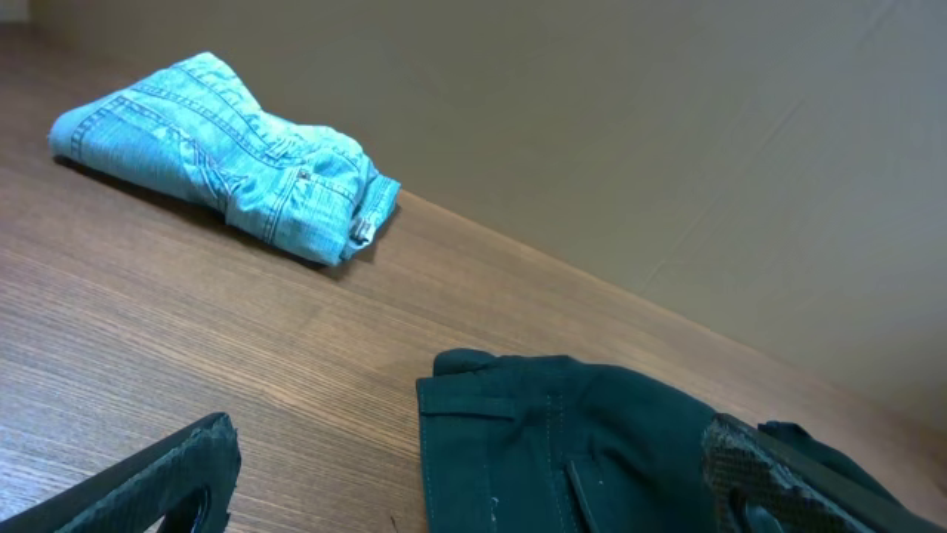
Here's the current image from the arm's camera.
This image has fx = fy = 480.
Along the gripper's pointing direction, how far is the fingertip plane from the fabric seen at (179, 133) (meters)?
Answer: 0.312 m
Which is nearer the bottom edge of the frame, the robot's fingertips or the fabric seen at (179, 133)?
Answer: The robot's fingertips
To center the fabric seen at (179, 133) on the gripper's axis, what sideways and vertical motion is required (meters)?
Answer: Left by 0.233 m / up by 0.001 m
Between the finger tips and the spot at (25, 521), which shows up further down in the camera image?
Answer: The spot at (25, 521)
